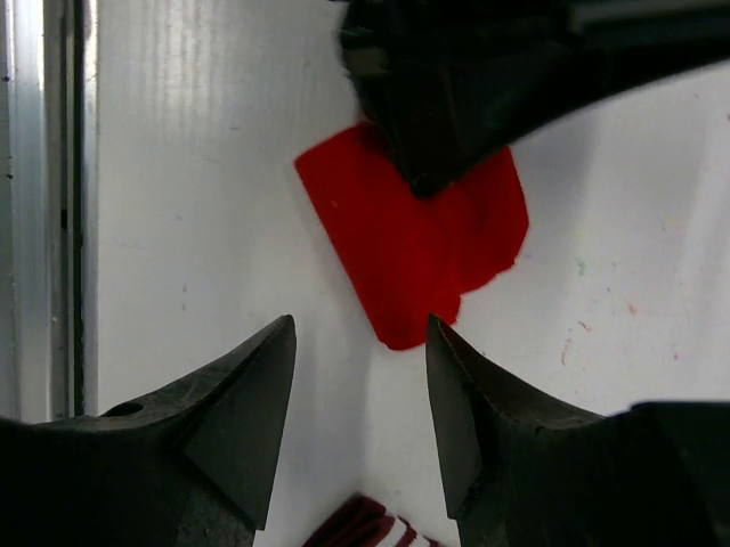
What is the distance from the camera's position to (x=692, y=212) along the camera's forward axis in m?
0.222

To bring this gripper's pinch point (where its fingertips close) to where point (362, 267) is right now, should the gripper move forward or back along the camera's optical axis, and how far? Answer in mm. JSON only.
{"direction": "forward", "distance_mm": 24}

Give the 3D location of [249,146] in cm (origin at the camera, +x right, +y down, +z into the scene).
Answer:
(-5.0, -5.0, 18.0)

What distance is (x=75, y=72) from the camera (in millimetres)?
164

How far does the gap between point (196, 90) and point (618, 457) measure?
184 millimetres

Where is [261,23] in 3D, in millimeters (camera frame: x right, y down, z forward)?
(-44, -96, 172)

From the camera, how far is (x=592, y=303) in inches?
8.74

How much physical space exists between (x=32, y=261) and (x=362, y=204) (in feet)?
0.426

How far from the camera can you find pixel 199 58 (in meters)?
0.171

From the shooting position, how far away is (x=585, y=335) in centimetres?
22.5

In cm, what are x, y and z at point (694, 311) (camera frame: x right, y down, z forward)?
(16.8, 2.1, 23.4)

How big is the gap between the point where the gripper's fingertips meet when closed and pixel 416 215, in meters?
0.053

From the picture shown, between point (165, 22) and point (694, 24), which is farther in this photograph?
point (165, 22)

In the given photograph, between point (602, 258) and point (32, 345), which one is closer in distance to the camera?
point (32, 345)

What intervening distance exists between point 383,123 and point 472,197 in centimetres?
6.6

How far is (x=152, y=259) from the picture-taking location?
0.181 metres

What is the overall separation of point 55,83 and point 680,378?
1.048 ft

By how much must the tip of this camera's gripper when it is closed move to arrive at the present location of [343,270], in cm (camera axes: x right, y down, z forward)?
(-0.8, -1.9, 4.7)

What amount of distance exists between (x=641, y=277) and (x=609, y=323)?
0.028 meters

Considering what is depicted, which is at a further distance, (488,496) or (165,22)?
(165,22)

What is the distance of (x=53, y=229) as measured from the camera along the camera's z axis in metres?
0.172

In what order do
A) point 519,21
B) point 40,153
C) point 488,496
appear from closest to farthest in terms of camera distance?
1. point 488,496
2. point 519,21
3. point 40,153

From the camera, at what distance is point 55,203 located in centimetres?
17.1

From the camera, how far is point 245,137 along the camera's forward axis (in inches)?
7.05

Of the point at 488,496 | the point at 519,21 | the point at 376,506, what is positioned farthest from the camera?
the point at 376,506

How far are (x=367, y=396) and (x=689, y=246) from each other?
7.04 inches

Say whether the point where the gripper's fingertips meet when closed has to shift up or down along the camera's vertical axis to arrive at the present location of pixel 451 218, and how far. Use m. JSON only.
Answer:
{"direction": "up", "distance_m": 0.041}
